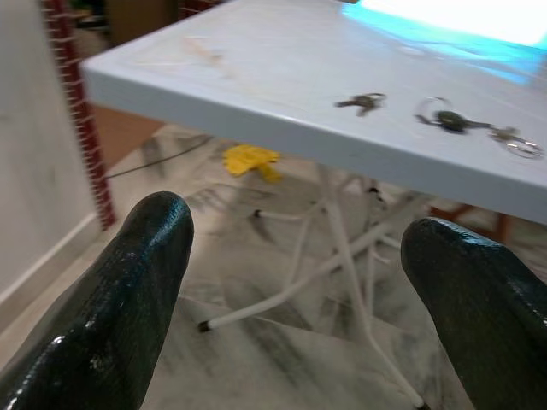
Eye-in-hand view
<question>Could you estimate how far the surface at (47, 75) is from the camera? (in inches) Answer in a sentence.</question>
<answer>Relative to the camera, the surface at (47, 75) sits at a depth of 32.5 in.</answer>
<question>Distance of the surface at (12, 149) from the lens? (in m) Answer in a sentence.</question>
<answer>The distance between the lens and the surface at (12, 149) is 0.794 m.</answer>
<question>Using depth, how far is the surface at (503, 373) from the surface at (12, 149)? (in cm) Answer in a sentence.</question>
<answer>In the real scene, the surface at (503, 373) and the surface at (12, 149) are separated by 99.1 cm, point to point.</answer>
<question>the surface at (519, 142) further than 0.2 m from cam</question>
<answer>yes</answer>
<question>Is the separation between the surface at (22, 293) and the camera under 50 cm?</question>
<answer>no</answer>
